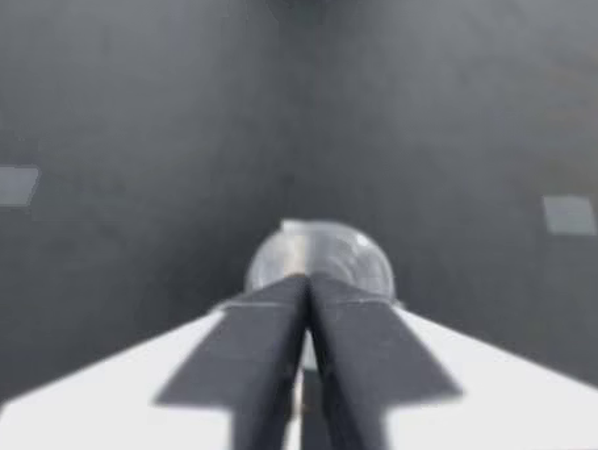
**Question:** For this image, determine the depth of the point at [376, 261]. Use centimetres. Return JSON.
**Answer:** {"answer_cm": 24.7}

**Question:** For this image, determine the depth of the point at [109, 5]. Use centimetres. Return JSON.
**Answer:** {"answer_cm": 38.6}

**Question:** For this image, determine the depth of the point at [564, 351]. Use centimetres. Return JSON.
**Answer:** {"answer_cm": 28.1}

**Question:** For this image, determine the depth of the point at [92, 179]. Use centimetres. Return JSON.
**Answer:** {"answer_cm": 32.1}

**Question:** For this image, determine the depth of the point at [226, 67]. Use centimetres. Return JSON.
**Answer:** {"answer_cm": 36.2}

